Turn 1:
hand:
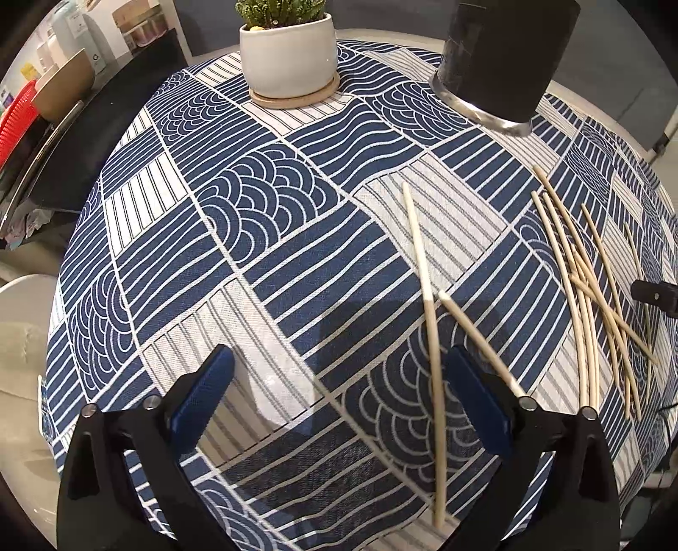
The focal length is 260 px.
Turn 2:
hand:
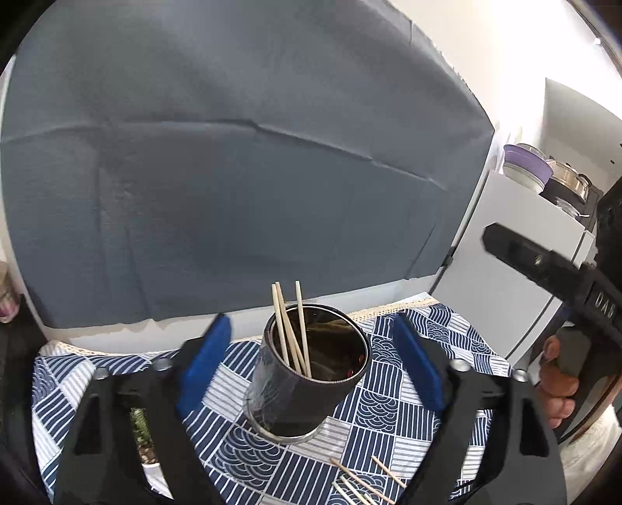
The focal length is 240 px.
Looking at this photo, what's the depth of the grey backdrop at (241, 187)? ~0.294m
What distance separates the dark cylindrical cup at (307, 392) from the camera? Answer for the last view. ~0.178m
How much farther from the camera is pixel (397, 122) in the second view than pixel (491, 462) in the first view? 0.272m
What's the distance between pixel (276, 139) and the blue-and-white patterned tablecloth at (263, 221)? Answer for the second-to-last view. ~0.070m
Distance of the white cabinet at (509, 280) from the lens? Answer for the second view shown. ~0.641m
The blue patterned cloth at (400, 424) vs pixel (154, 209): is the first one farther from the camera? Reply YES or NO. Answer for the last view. YES
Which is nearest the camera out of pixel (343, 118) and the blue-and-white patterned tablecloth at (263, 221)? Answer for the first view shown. the blue-and-white patterned tablecloth at (263, 221)
